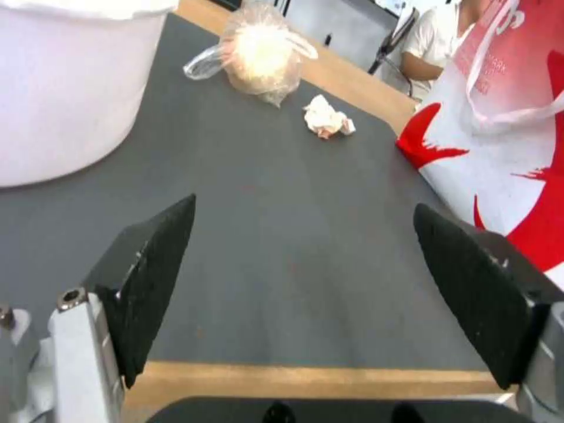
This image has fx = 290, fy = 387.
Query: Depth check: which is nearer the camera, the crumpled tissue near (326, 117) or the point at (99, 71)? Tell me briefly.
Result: The point at (99, 71) is closer.
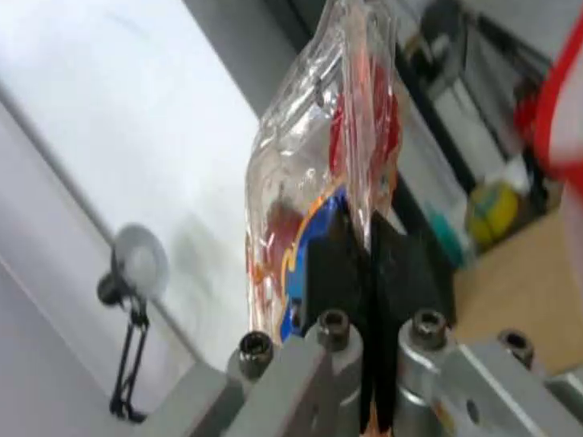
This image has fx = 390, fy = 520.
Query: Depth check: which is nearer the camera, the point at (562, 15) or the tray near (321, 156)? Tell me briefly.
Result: The tray near (321, 156) is closer.
